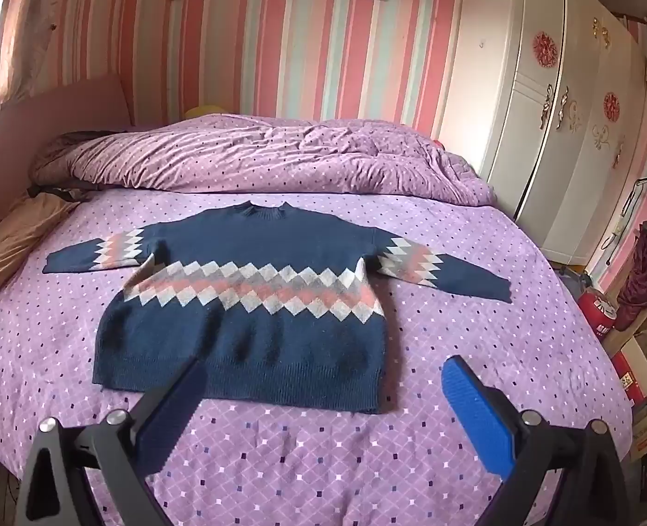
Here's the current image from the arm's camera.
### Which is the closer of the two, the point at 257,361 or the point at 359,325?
the point at 257,361

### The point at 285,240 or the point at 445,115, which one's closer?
the point at 285,240

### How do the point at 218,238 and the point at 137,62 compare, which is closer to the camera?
the point at 218,238

